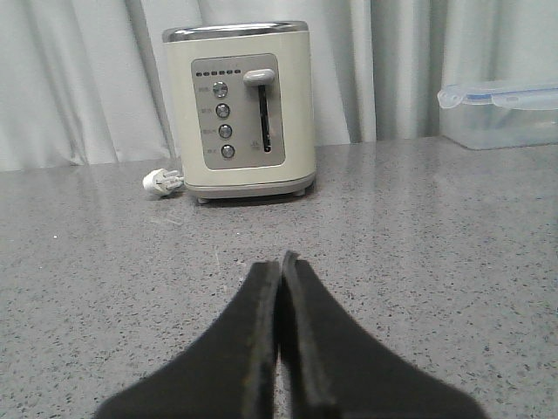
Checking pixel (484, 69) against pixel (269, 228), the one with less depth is pixel (269, 228).
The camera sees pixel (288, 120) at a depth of 43 cm.
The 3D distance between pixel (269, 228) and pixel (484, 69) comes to 50 cm.
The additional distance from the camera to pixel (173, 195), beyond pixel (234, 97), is 10 cm.
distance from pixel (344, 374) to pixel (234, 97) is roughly 37 cm
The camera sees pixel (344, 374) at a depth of 7 cm.
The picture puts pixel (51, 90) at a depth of 67 cm.
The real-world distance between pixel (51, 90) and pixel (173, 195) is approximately 32 cm.
